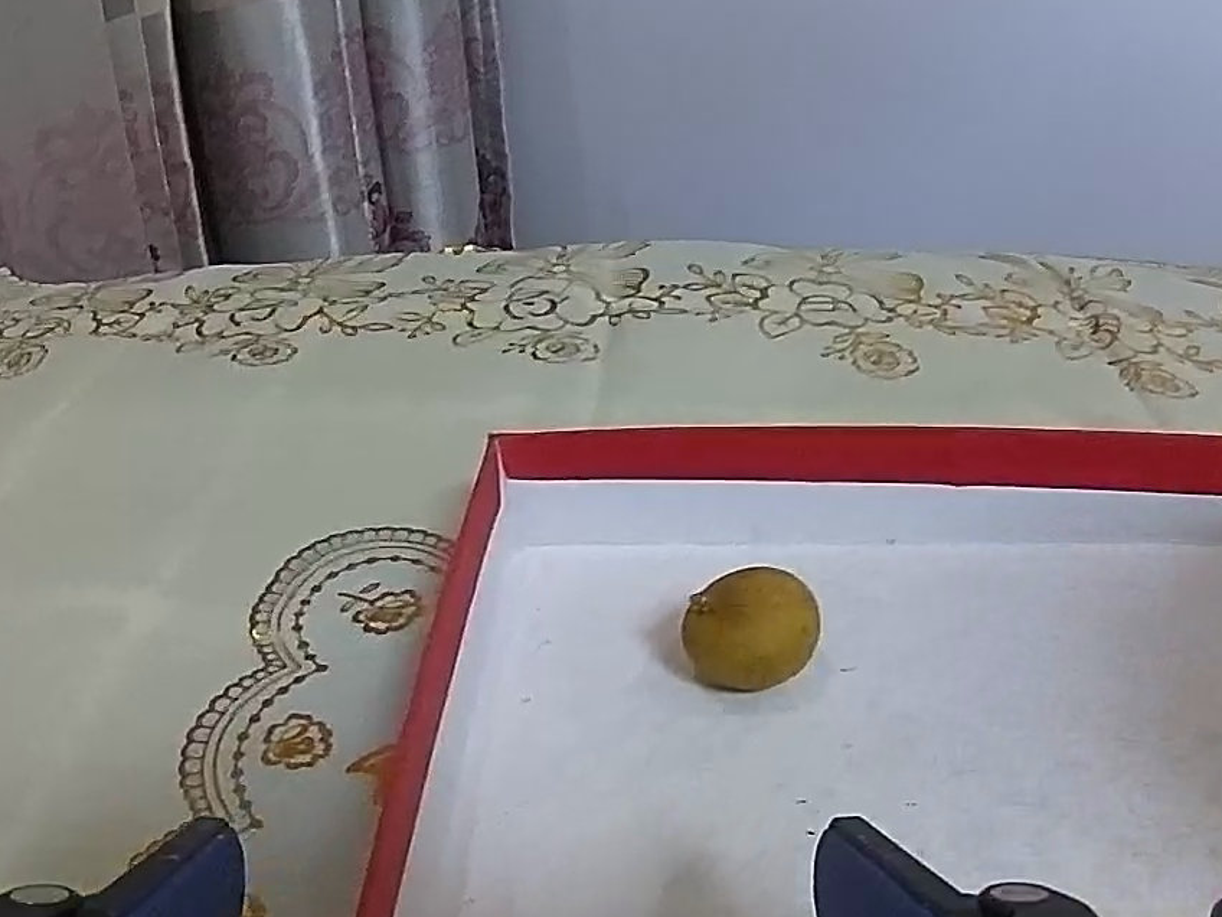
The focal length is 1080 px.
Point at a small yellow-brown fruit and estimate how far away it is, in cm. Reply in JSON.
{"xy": [748, 627], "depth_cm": 23.5}
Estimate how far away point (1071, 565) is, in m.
0.275
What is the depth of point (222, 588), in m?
0.300
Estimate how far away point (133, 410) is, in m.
0.390
